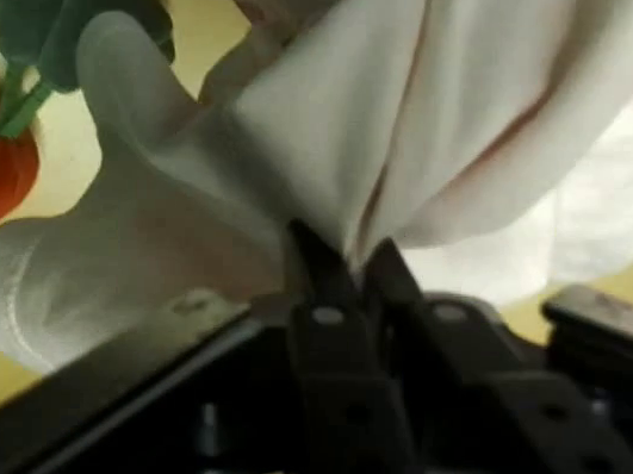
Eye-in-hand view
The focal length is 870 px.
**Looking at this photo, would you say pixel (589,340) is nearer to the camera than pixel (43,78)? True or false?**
true

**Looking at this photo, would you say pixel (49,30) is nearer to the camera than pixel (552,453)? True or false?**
false

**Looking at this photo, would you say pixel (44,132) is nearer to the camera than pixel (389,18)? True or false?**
false

